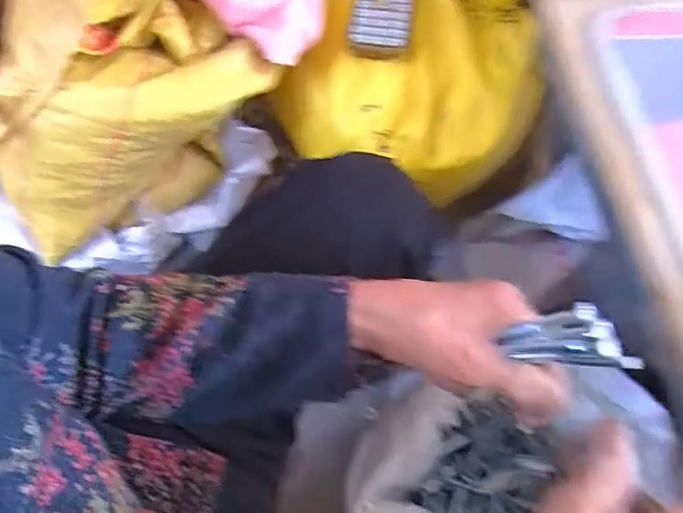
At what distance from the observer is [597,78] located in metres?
0.421

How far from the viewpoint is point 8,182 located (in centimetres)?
47.5

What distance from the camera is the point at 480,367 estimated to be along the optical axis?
0.976ft

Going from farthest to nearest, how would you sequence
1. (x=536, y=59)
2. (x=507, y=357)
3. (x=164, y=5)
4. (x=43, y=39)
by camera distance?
1. (x=536, y=59)
2. (x=164, y=5)
3. (x=43, y=39)
4. (x=507, y=357)

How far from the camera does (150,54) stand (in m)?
0.461

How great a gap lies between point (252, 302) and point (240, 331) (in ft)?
0.064

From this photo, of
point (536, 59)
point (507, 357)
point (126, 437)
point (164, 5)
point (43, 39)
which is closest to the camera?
point (507, 357)

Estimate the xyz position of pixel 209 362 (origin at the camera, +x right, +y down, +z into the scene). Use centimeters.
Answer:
(-8.5, 6.8, 32.6)

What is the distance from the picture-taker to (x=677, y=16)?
445 mm

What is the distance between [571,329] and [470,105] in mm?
272

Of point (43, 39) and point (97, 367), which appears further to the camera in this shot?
point (43, 39)

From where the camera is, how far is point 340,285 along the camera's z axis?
31.5cm

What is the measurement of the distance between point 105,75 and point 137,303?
22.9cm

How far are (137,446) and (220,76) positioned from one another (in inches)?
12.44

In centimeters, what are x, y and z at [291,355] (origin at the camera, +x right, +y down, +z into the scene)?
(-3.2, 6.2, 32.3)

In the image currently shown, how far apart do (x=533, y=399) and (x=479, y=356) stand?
0.142 ft

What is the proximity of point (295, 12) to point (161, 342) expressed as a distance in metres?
0.305

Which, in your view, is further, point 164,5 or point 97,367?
point 164,5

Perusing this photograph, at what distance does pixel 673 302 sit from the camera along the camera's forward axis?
0.347m

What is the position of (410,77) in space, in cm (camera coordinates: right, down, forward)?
(6.7, -17.7, 50.3)

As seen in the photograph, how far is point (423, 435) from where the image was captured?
1.534 ft

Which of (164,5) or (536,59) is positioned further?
(536,59)

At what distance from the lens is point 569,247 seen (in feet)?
2.136
